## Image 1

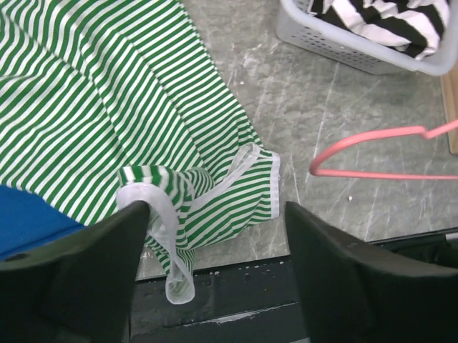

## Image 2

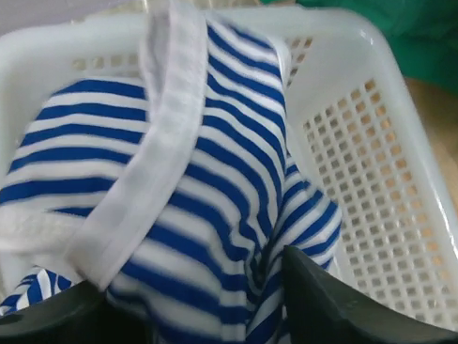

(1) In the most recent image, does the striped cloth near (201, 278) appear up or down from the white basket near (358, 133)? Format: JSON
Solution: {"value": "down"}
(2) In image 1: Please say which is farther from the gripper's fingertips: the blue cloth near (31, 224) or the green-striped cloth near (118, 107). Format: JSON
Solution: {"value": "blue cloth"}
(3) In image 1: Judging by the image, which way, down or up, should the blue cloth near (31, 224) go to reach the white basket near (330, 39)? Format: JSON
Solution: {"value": "up"}
